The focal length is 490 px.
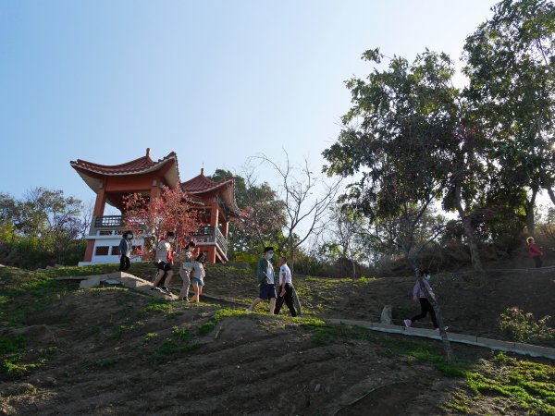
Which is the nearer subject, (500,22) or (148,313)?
(148,313)

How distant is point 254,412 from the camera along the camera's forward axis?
588cm

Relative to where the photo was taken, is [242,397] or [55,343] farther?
[55,343]

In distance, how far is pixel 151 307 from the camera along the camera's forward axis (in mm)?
9461

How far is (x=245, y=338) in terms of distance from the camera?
791 cm

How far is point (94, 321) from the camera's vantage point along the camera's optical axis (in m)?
9.06

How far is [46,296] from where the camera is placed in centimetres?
1112

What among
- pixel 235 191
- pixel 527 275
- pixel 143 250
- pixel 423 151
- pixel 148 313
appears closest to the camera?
pixel 148 313

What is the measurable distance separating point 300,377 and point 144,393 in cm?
206

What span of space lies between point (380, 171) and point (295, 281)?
6898 millimetres

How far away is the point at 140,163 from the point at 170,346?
17901mm

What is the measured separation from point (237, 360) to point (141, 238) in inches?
569

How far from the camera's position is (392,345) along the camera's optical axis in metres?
8.69

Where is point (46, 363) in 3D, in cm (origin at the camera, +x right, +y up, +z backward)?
(-346, -234, -728)

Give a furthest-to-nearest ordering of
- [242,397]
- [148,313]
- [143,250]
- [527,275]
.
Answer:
[143,250] → [527,275] → [148,313] → [242,397]

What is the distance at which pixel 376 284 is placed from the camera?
54.2 ft

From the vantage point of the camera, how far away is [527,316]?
10.4 m

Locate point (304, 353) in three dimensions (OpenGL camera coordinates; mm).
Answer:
(414, -2213, -7375)

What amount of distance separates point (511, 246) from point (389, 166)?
1079 centimetres

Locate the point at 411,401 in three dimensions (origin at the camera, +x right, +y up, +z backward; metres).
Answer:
(1.69, -2.45, -6.15)

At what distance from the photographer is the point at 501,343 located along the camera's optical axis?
375 inches

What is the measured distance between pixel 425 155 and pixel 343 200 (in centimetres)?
700

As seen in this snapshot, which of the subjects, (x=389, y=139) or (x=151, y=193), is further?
(x=151, y=193)
